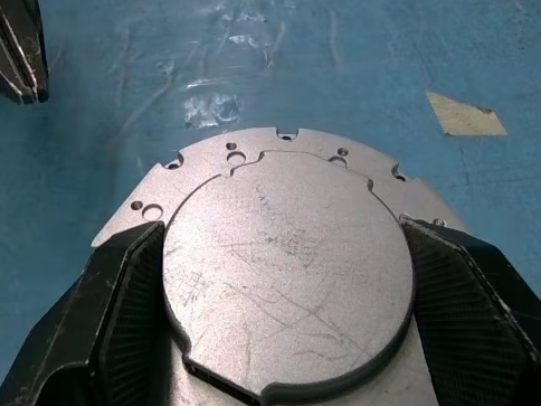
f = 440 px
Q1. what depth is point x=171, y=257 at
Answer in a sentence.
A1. The depth of point x=171, y=257 is 9.1 centimeters.

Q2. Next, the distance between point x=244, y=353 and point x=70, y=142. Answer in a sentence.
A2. Taking depth into account, point x=244, y=353 and point x=70, y=142 are 13.9 centimeters apart.

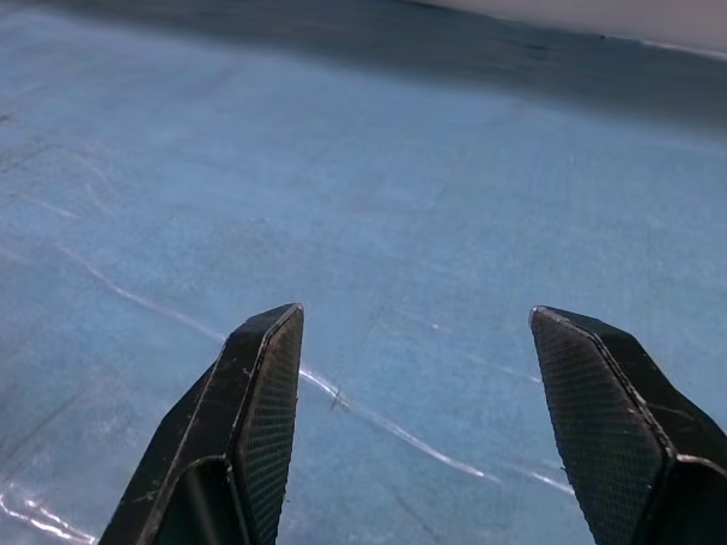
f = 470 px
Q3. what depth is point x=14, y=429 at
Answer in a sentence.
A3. The depth of point x=14, y=429 is 14.5 centimeters.

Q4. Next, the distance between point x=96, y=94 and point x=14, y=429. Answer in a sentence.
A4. Taking depth into account, point x=96, y=94 and point x=14, y=429 are 26.5 centimeters apart.

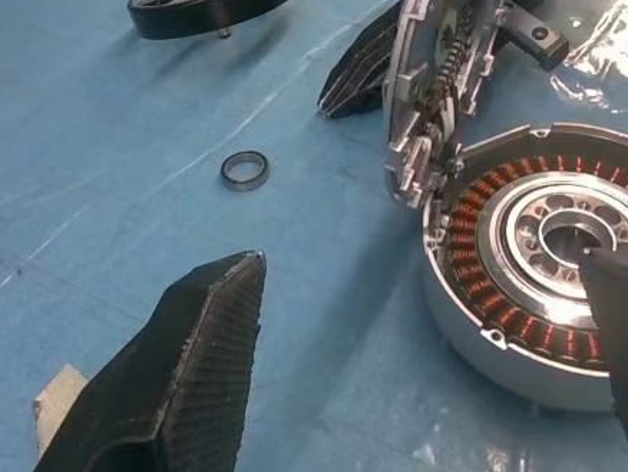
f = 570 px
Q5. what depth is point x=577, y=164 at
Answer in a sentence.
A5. The depth of point x=577, y=164 is 18.4 centimeters.

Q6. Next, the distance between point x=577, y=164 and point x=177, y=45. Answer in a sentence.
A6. Taking depth into account, point x=577, y=164 and point x=177, y=45 are 21.5 centimeters apart.

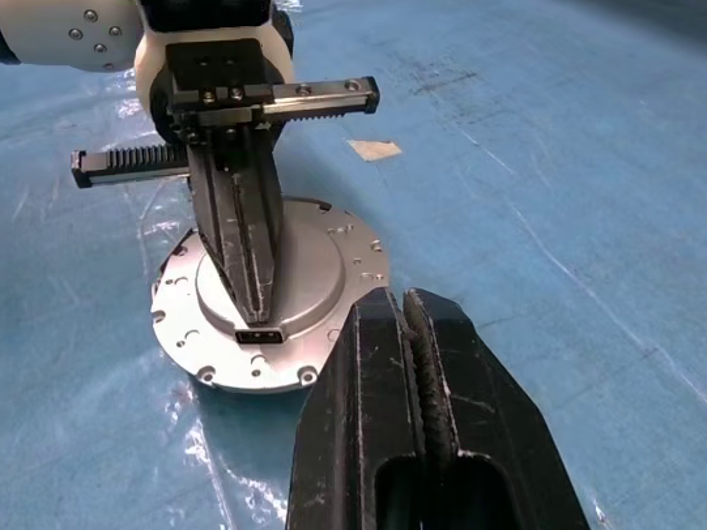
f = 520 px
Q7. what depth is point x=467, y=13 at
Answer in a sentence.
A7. The depth of point x=467, y=13 is 47.9 centimeters.

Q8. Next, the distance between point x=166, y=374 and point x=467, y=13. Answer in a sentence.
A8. Taking depth into account, point x=166, y=374 and point x=467, y=13 are 42.8 centimeters apart.

